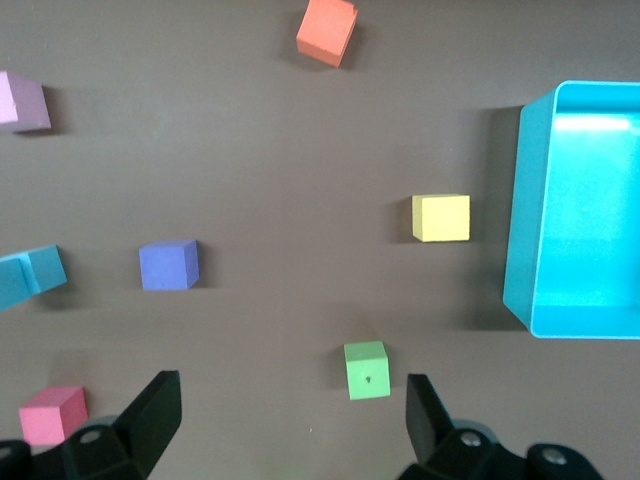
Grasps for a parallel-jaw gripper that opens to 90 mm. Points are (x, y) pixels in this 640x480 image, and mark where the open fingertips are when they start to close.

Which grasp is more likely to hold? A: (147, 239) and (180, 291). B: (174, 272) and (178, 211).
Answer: A

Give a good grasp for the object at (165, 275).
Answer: [[168, 235], [173, 291]]

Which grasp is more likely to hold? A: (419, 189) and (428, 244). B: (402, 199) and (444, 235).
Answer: A

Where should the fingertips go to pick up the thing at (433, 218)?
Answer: [[436, 186], [441, 246]]

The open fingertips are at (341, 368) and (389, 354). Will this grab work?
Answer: Yes

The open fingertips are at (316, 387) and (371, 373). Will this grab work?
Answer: No

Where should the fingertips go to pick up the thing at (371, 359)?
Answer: [[340, 370], [392, 365]]

